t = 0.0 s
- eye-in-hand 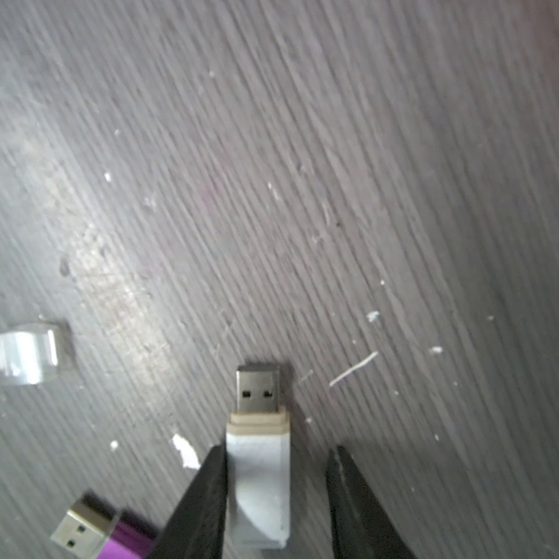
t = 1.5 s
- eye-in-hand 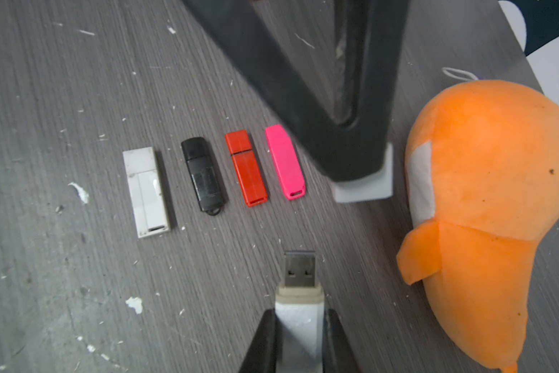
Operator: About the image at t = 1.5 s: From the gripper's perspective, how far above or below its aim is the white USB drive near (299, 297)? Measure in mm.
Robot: The up/down offset of the white USB drive near (299, 297) from the tool axis, in the gripper's frame, is 12 mm up.
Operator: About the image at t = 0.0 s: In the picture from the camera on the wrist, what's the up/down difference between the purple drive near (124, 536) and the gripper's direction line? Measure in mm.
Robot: In the gripper frame, the vertical correction needed to align with the purple drive near (124, 536) is 20 mm down.
